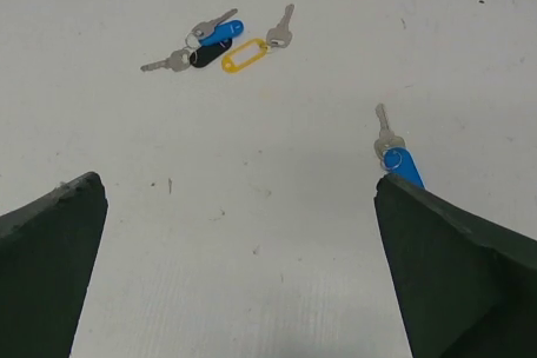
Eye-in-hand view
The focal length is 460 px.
Side of the grey key @ 203,31 the gripper is on (as seen in the image): right
Horizontal direction the silver key @ 279,37 must be moved in the image to align with the gripper: left.
Horizontally, the gripper falls on this side of the blue tag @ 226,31 in the photo: right
